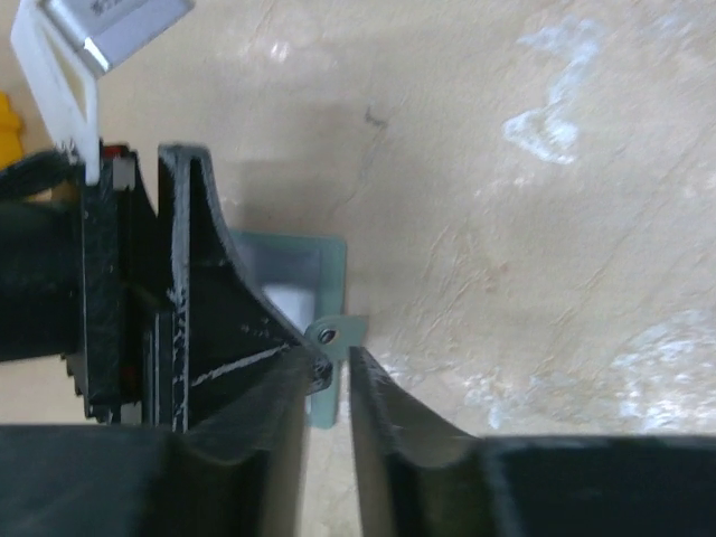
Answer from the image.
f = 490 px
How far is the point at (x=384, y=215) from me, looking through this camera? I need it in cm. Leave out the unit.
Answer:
24.3
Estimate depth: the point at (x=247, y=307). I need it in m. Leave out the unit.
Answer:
0.176
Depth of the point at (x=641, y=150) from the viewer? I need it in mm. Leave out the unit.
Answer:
204
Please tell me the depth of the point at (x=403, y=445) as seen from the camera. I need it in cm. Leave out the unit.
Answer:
7.0
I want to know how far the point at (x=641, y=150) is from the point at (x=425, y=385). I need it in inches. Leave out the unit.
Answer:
5.6
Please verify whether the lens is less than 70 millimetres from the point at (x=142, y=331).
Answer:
No
